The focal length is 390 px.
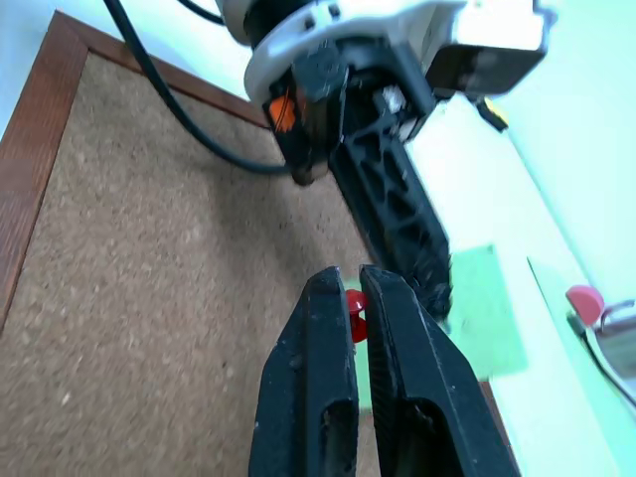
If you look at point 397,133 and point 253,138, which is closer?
point 397,133

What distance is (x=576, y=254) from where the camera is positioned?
612 millimetres

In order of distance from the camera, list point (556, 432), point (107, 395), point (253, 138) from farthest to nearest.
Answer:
point (556, 432) > point (253, 138) > point (107, 395)

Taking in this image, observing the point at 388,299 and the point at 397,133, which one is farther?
the point at 397,133

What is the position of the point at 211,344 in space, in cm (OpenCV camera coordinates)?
(-4.1, 4.3, 15.9)

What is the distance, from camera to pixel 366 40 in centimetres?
13.3

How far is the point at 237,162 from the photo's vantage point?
0.215 metres

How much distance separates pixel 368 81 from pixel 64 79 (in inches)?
5.42

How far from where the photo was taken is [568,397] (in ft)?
1.172

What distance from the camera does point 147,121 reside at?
0.195 m

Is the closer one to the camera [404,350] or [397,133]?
[404,350]

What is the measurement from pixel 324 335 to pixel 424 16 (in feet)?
0.417

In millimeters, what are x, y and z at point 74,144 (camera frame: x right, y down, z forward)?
(-100, -39, 162)

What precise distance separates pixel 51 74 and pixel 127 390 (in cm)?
14.2

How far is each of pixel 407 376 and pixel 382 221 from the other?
79 millimetres

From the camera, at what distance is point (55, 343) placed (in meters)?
0.125

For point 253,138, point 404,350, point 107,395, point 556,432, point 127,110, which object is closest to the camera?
point 404,350

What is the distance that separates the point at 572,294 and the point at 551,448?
251 millimetres

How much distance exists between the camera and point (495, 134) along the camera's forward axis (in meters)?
0.673

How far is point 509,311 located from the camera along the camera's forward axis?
0.136m

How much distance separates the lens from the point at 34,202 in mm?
140

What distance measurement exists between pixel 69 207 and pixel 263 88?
3.43 inches

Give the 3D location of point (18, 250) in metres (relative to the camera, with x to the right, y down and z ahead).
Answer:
(-0.099, 0.004, 0.130)
